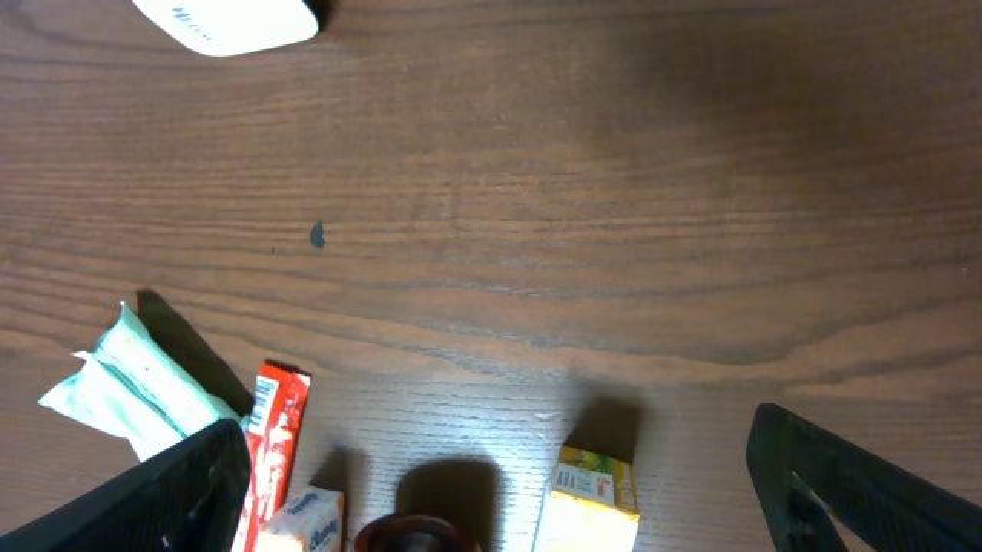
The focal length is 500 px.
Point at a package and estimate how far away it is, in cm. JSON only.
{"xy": [588, 515], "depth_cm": 20.9}
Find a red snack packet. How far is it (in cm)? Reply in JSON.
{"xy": [281, 384], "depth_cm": 29.8}
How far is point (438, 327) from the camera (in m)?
0.280
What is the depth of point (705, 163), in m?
0.249
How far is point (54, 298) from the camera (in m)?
0.341
